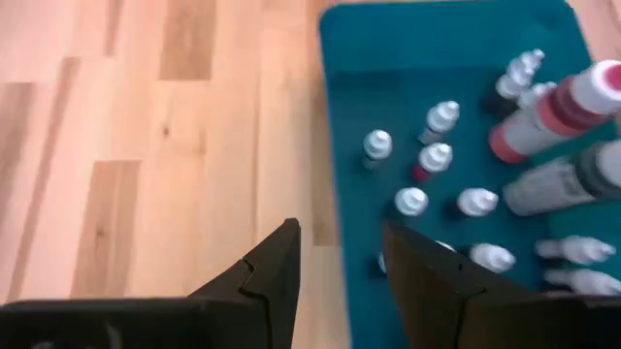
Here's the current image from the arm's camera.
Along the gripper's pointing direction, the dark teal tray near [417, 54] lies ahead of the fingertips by 19.5 centimeters.
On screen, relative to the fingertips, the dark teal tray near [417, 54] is higher.
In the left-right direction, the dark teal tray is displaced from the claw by 8.2 centimeters to the right.
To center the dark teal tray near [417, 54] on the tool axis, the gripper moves 8.2 centimeters to the right and 5.9 centimeters up.
